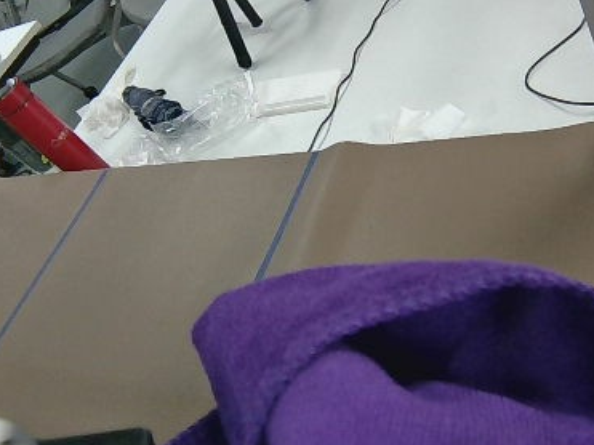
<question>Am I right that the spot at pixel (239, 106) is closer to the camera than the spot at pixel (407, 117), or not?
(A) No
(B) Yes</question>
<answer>A</answer>
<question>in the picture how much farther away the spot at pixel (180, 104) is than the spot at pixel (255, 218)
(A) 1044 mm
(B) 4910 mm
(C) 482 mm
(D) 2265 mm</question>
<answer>C</answer>
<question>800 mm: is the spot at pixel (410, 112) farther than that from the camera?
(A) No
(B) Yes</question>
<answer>B</answer>
